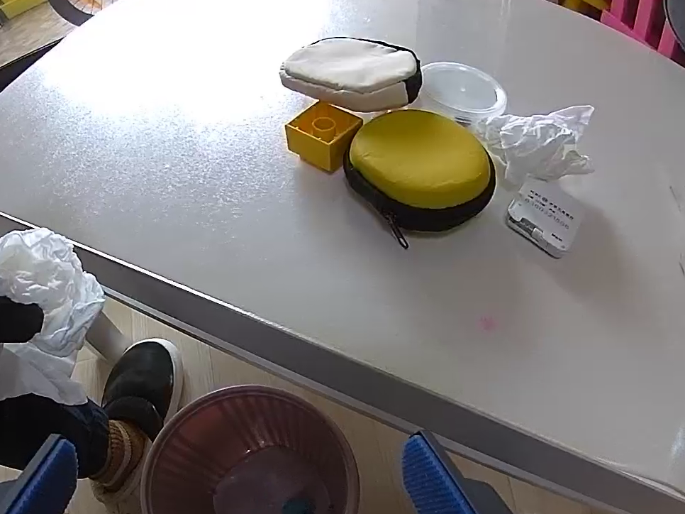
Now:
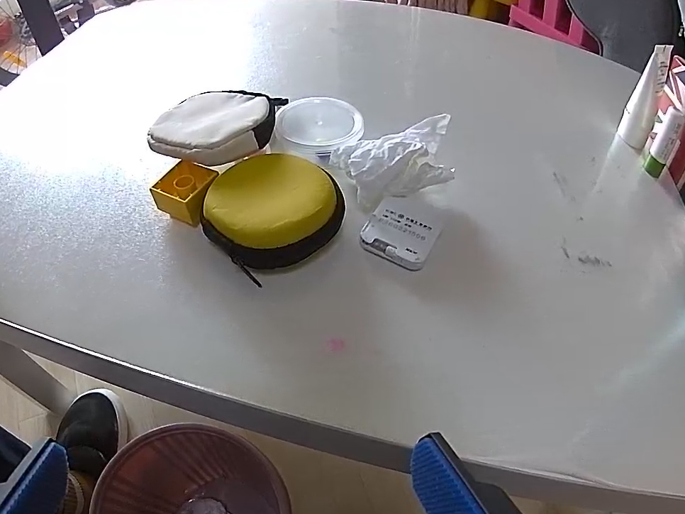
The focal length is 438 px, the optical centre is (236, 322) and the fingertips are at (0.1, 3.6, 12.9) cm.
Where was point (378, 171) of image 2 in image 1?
[530, 149]
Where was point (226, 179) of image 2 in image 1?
[374, 128]
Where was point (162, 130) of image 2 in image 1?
[301, 66]
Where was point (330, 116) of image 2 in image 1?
[473, 85]
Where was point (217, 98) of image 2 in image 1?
[356, 44]
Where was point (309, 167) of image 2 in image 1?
[461, 132]
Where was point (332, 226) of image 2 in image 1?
[486, 196]
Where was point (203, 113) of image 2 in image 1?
[347, 57]
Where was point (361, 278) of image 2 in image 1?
[509, 255]
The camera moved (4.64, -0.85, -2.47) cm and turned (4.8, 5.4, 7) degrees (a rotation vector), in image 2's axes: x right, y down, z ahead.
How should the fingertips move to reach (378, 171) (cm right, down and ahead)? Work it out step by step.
In image 1: (530, 149)
Lens distortion: too large to triangulate
Depth ≈ 22.2 cm
Right of the camera ≈ 7.8 cm
Down from the camera ≈ -8.3 cm
From the fingertips = (right, down, depth) - fingertips = (7.8, -8.3, 22.2) - (0.1, 3.6, 12.9) = (7.7, -11.9, 9.3) cm
Would the fingertips close on that exact spot? no
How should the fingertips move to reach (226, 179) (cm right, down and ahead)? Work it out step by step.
In image 1: (374, 128)
Lens distortion: too large to triangulate
Depth ≈ 24.0 cm
Right of the camera ≈ -0.6 cm
Down from the camera ≈ -8.1 cm
From the fingertips = (right, down, depth) - fingertips = (-0.6, -8.1, 24.0) - (0.1, 3.6, 12.9) = (-0.7, -11.7, 11.1) cm
Would the fingertips close on that exact spot? no
